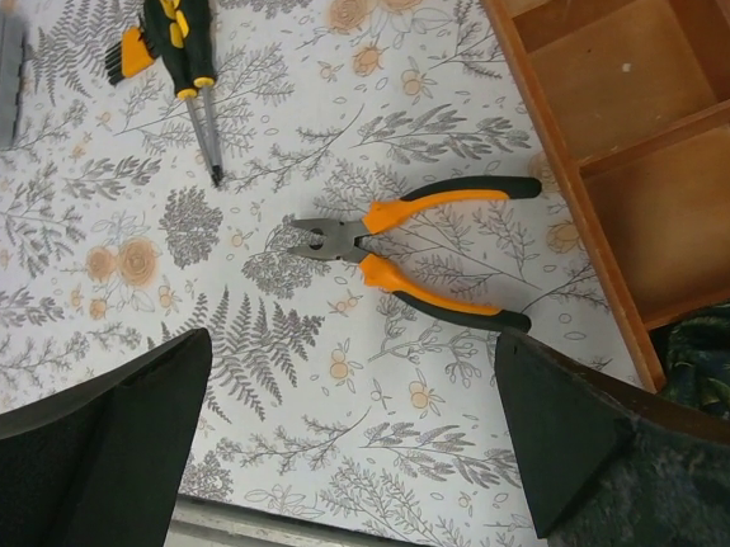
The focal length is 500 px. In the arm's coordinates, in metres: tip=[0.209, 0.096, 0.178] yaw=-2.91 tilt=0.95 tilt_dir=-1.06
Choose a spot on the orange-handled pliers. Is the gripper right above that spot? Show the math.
Orange-handled pliers: pixel (382, 273)
Spot straight below the gripper: (450, 312)
Error right in the picture ≈ -0.041 m
Error up in the picture ≈ 0.023 m
Picture right, in the arm's axes = (cos(yaw), sin(yaw)) = (cos(-2.91), sin(-2.91)) = (-0.973, -0.230)
Picture up, in the arm's axes = (-sin(yaw), cos(yaw)) = (0.230, -0.973)
Move = error right · picture right + error up · picture up = -0.041 · (-0.973, -0.230) + 0.023 · (0.230, -0.973) = (0.045, -0.013) m
New position = tip + move = (0.209, 0.096) + (0.045, -0.013) = (0.254, 0.083) m
Distance to move = √(0.045² + (-0.013)²) = 0.047 m
Lined up (within 0.02 m)? 0.047 ≥ 0.02, so no
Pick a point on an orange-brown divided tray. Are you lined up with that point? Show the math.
Orange-brown divided tray: pixel (629, 80)
Spot straight below the gripper: (450, 312)
Error right in the picture ≈ 0.098 m
Error up in the picture ≈ 0.130 m
Picture right, in the arm's axes = (cos(yaw), sin(yaw)) = (cos(-2.91), sin(-2.91)) = (-0.973, -0.230)
Picture up, in the arm's axes = (-sin(yaw), cos(yaw)) = (0.230, -0.973)
Move = error right · picture right + error up · picture up = 0.098 · (-0.973, -0.230) + 0.130 · (0.230, -0.973) = (-0.065, -0.149) m
New position = tip + move = (0.209, 0.096) + (-0.065, -0.149) = (0.144, -0.053) m
Distance to move = √((-0.065)² + (-0.149)²) = 0.163 m
Lined up (within 0.02 m)? 0.163 ≥ 0.02, so no
